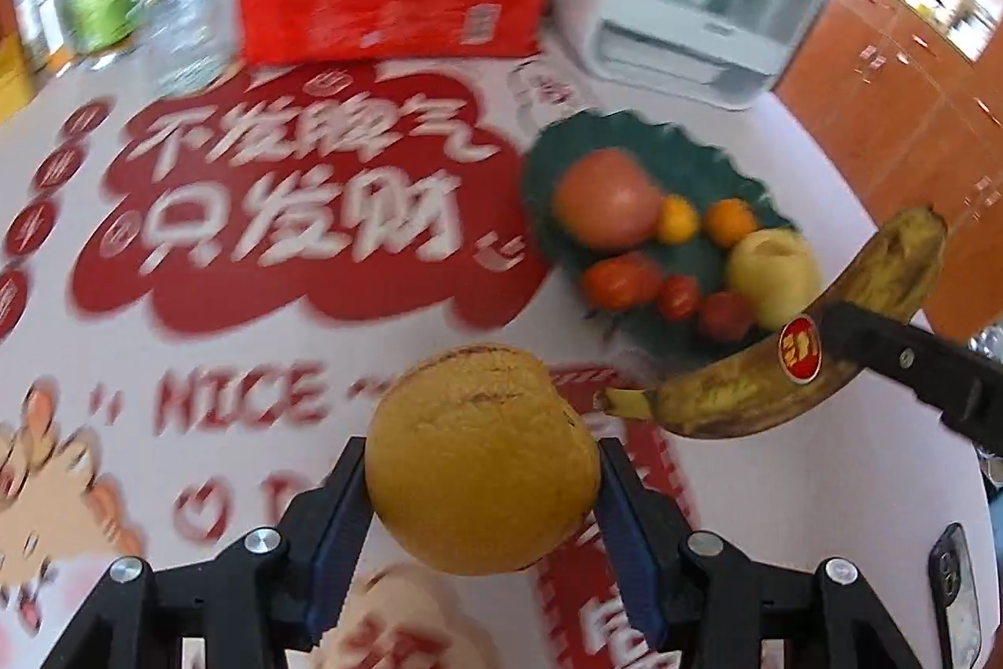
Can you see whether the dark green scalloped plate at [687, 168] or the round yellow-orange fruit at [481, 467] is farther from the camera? Farther: the dark green scalloped plate
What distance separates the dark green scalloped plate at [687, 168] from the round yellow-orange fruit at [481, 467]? About 36.7 cm.
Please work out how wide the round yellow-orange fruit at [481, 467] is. 4.6 cm or so.
